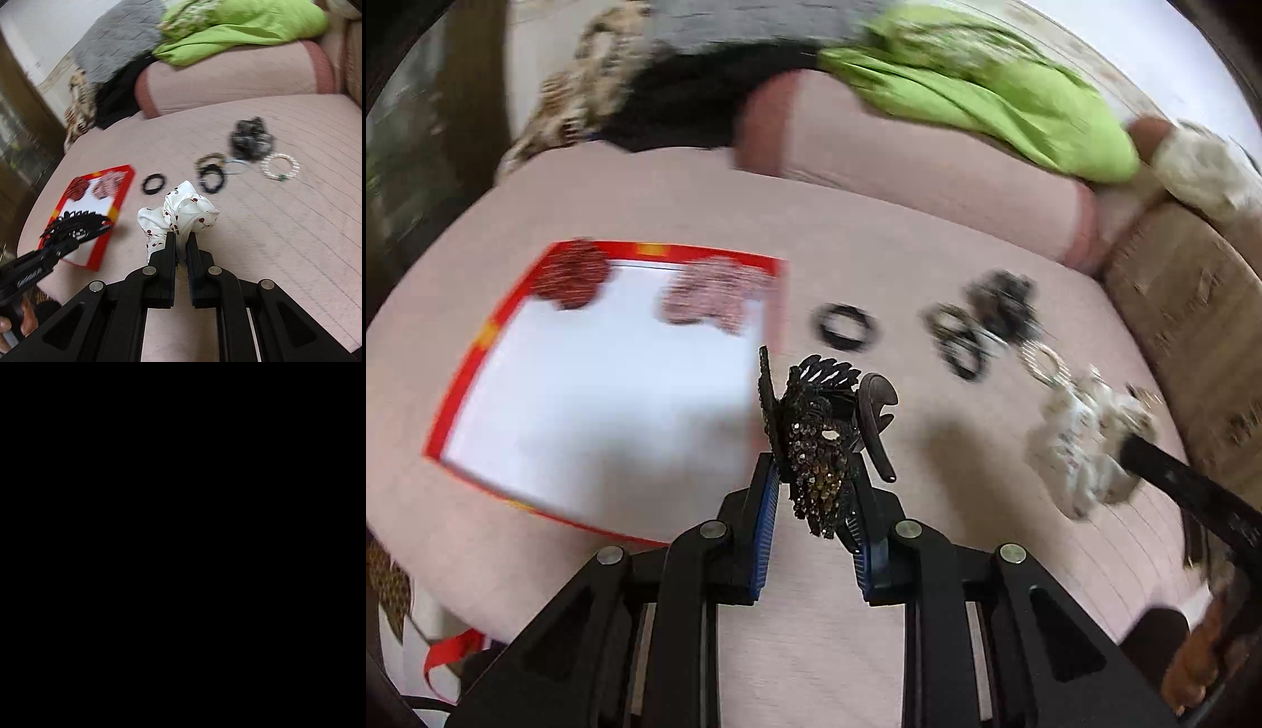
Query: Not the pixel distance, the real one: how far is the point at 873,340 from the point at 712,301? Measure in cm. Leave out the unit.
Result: 15
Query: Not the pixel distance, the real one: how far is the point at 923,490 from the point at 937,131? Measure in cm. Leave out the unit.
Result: 60
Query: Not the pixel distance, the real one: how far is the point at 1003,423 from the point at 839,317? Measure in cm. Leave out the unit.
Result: 19
